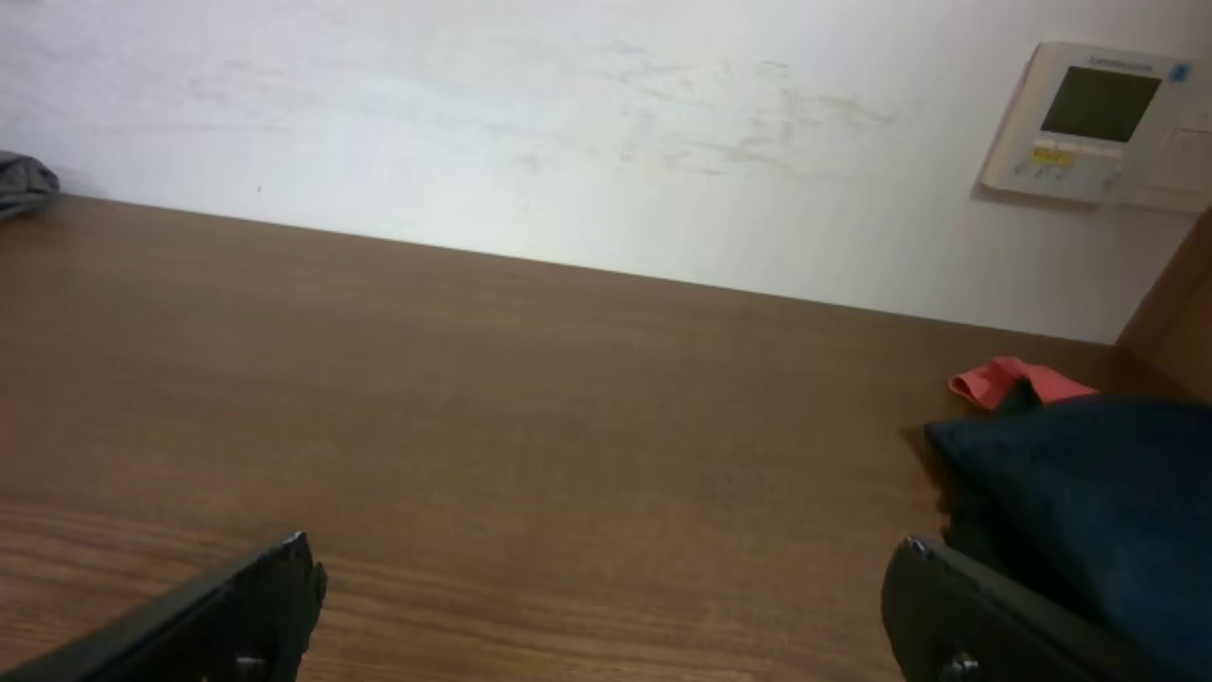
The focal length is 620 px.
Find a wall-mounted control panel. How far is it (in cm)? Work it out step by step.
Location: (1097, 124)
Edges: (1094, 201), (1112, 50)
Apparent size = √((1112 - 1094)² + (201 - 50)²) = 152 px
Actual size ≈ 12.8 cm
Distance = focal length · actual size / apparent size = 620 · 12.8 / 152 = 52.2 cm
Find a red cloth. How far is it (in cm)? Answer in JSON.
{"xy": [1044, 381], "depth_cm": 45.3}
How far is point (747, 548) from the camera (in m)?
0.328
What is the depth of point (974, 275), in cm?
61.4
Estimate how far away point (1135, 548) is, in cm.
30.1
